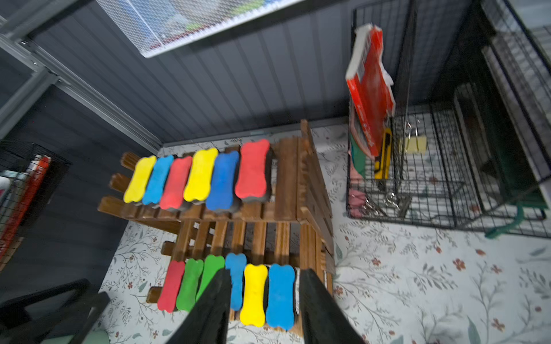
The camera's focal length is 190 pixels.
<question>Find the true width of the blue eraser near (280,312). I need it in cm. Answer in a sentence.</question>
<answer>To fit around the blue eraser near (280,312), the fingers should spread 3.5 centimetres.</answer>
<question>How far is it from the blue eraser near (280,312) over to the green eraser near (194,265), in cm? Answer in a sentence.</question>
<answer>A straight line from the blue eraser near (280,312) to the green eraser near (194,265) would be 16.2 centimetres long.</answer>
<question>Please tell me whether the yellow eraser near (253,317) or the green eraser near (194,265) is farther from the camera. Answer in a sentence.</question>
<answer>Between the yellow eraser near (253,317) and the green eraser near (194,265), the object deeper in the scene is the green eraser.</answer>
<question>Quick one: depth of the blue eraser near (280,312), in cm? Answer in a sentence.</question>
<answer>Relative to the camera, the blue eraser near (280,312) sits at a depth of 25.9 centimetres.</answer>
